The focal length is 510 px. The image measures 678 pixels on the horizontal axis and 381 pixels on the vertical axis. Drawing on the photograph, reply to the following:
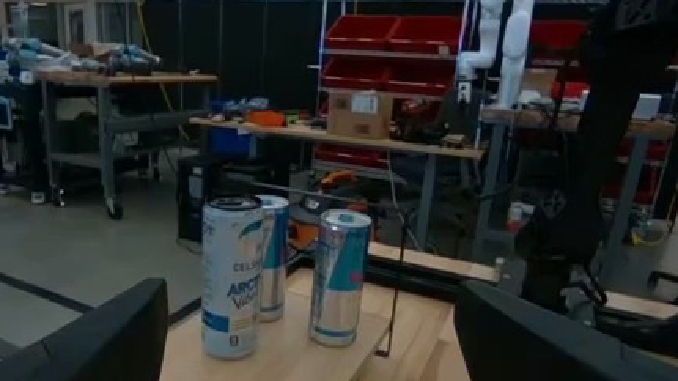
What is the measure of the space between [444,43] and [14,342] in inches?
127.70

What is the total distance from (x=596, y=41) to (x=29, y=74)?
3714 mm

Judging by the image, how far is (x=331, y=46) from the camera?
13.853ft

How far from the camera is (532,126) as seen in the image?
2.69 m

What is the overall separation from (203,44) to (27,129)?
5.828 ft

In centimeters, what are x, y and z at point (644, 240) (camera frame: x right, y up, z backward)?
(205.4, -34.4, -369.1)

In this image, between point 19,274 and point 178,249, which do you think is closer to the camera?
point 19,274

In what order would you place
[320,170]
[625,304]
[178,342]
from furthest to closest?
[320,170], [625,304], [178,342]

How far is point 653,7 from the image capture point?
0.52 metres

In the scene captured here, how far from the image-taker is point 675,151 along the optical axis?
3.69 meters

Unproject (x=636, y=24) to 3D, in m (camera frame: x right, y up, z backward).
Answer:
(0.289, 0.162, -0.545)

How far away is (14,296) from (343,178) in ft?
6.08

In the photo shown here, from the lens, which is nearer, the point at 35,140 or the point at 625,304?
the point at 625,304

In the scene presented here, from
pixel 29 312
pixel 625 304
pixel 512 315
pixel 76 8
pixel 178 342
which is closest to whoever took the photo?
pixel 512 315

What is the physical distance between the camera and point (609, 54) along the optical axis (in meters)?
0.59

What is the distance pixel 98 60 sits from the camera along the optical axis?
11.793ft

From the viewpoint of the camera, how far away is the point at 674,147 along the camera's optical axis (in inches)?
145.43

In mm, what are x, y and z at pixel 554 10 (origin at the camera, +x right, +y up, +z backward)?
(1630, 1375, -4188)

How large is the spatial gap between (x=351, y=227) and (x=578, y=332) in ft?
1.36

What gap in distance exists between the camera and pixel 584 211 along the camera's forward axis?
665mm

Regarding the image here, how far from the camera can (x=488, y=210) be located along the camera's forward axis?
315.2 centimetres

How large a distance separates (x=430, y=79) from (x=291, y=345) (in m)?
3.57

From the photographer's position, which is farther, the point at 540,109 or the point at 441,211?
the point at 441,211
